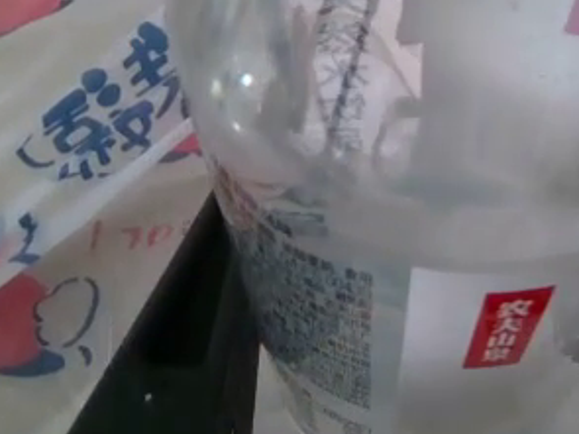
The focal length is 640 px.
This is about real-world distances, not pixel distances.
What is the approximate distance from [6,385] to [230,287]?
0.483 feet

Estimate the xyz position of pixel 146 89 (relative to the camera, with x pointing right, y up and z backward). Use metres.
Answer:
(-0.049, 0.044, -0.227)

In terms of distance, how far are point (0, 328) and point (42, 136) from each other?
6.4cm

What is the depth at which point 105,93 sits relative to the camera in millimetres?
222

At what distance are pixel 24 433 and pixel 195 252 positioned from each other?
13.9 centimetres

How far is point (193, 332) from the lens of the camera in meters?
0.094

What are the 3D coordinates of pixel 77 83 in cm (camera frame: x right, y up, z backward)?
(-6.9, 4.4, -21.9)

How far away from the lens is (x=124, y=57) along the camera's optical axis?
223 mm

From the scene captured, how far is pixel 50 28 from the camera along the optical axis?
21.4 cm

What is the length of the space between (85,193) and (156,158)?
26 mm

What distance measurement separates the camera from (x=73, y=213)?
219mm

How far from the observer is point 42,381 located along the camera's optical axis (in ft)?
0.711

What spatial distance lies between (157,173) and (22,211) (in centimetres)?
4.6

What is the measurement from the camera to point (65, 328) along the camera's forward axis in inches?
8.77

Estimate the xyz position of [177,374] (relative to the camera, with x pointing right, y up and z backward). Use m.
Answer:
(-0.014, -0.021, -0.086)

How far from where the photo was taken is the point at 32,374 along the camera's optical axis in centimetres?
21.7

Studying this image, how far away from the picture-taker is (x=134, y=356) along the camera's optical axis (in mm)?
88
